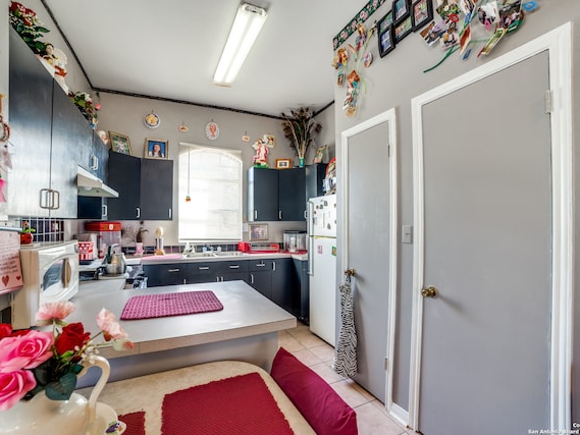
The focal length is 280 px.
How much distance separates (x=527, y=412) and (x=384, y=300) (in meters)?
0.90

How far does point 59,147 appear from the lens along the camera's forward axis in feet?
5.34

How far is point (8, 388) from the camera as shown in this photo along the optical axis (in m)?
0.46

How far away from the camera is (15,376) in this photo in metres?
0.47

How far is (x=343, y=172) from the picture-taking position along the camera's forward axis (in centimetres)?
250

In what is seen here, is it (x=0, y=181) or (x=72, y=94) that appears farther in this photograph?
(x=72, y=94)

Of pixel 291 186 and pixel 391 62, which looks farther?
pixel 291 186

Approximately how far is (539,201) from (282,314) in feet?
4.18

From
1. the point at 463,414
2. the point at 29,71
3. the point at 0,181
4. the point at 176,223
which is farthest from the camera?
the point at 176,223

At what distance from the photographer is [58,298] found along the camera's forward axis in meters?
1.45

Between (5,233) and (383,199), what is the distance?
2.06 metres

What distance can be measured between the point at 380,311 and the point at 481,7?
1.87 metres

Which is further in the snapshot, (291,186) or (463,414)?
(291,186)

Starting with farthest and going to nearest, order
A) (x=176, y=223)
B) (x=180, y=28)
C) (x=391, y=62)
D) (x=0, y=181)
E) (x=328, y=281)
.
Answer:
1. (x=176, y=223)
2. (x=328, y=281)
3. (x=180, y=28)
4. (x=391, y=62)
5. (x=0, y=181)

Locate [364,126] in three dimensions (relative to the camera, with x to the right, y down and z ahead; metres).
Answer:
(0.60, -0.73, 2.22)

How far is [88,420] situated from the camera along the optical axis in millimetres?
610

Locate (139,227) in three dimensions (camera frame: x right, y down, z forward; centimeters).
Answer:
(-203, 14, 372)

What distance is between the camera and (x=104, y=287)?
2.03m

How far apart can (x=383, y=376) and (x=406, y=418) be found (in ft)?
0.89

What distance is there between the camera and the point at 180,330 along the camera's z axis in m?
1.19

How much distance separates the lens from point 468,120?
1485 millimetres

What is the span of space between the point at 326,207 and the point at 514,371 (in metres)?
2.13

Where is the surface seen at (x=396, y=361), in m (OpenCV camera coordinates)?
(0.74, 1.00, 1.93)
